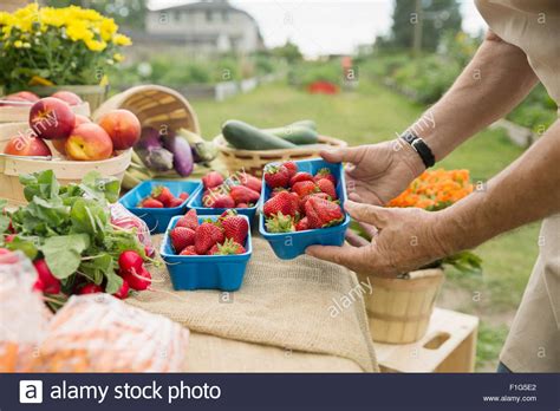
Depth reading at the wicker basket located at (268, 156), in feet? Number only. 6.4
Can u tell how long the wicker basket located at (268, 156) is
[feet] Number only. 0.9
Width of the zucchini located at (252, 137) greater than 0.35 feet? no
